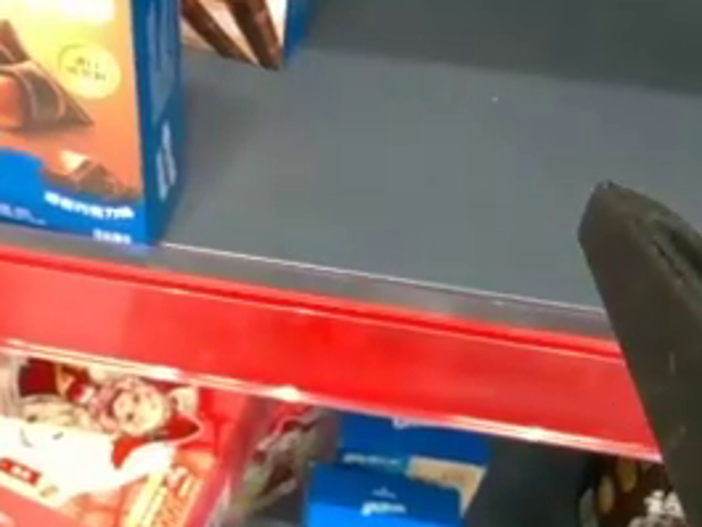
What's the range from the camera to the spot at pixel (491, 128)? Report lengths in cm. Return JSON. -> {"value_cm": 35.6}
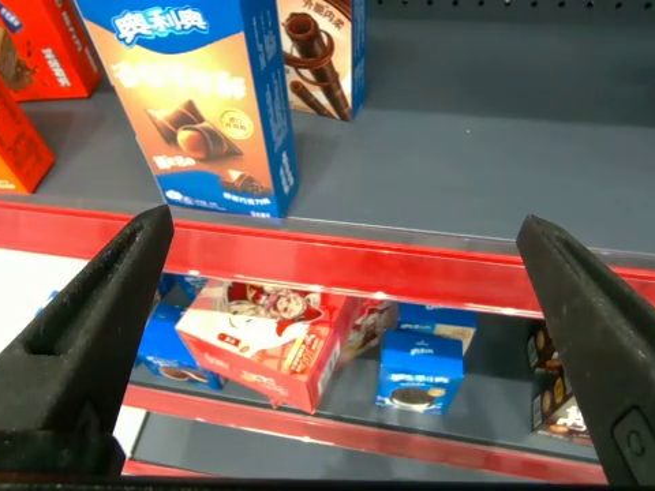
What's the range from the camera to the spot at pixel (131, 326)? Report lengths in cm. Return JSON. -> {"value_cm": 9.7}
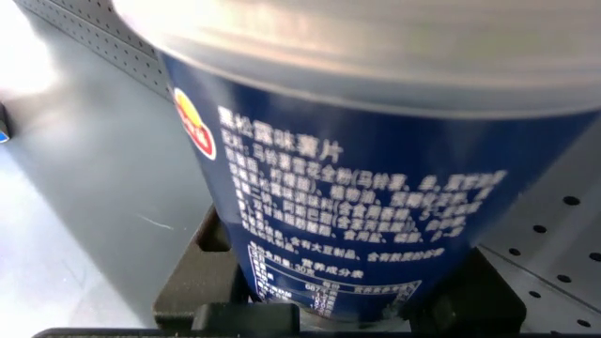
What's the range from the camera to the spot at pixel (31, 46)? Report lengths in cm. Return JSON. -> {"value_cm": 51.5}
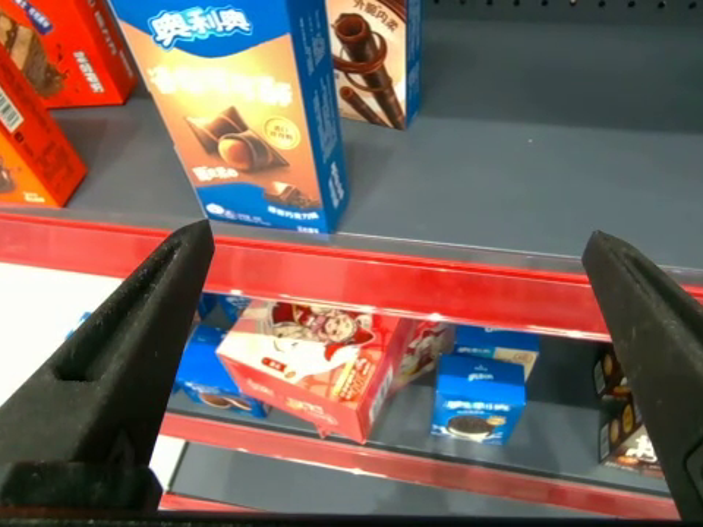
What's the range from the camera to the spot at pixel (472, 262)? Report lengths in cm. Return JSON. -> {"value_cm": 27.6}
